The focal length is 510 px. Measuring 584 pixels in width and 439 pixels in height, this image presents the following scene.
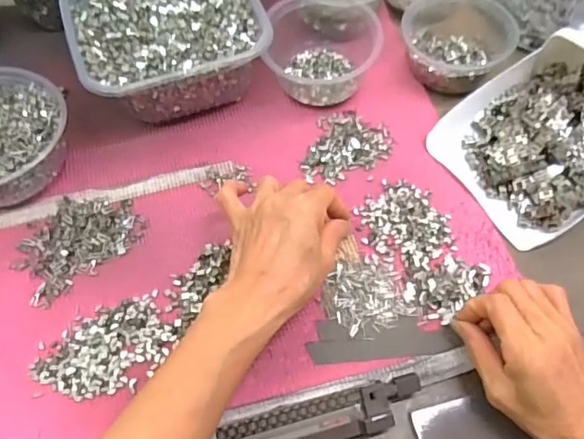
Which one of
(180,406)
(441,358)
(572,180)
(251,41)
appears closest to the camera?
(180,406)

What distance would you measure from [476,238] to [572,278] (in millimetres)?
91

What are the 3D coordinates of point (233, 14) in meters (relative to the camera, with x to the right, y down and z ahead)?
(-0.055, -0.197, 0.507)

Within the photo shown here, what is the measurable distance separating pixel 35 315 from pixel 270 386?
0.197m

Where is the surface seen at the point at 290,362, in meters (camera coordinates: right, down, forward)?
(-0.001, 0.109, 0.392)

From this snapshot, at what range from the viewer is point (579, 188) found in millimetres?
434

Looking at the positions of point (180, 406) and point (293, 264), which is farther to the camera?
point (293, 264)

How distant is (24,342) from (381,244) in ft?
0.964

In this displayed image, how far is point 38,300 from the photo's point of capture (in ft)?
1.400

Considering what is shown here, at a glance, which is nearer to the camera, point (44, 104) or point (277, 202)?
point (277, 202)

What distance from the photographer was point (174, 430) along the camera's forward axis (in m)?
0.292

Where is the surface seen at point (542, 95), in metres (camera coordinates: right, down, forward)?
(0.232, -0.114, 0.463)

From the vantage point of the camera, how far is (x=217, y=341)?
31.5 centimetres

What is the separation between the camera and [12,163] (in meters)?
0.435

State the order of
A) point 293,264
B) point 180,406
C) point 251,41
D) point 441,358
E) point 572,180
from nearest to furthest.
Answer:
point 180,406 < point 293,264 < point 441,358 < point 572,180 < point 251,41

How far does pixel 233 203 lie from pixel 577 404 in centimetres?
27.6

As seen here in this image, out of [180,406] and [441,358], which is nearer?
[180,406]

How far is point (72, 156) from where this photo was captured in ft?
1.630

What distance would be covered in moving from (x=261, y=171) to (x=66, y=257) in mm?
182

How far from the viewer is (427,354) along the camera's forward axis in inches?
15.27

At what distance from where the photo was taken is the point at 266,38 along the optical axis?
0.476 m

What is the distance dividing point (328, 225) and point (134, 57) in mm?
242

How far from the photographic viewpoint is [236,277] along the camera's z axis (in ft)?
1.149
